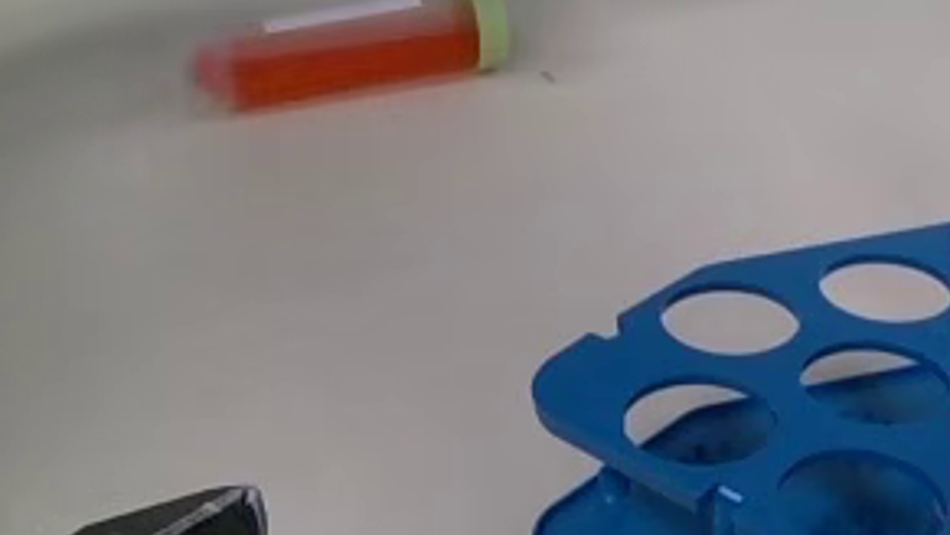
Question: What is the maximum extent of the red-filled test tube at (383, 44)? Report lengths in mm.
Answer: 112 millimetres.

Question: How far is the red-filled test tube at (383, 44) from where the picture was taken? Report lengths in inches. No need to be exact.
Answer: 18 inches.

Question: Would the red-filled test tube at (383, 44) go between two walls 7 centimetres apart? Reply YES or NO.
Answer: YES.

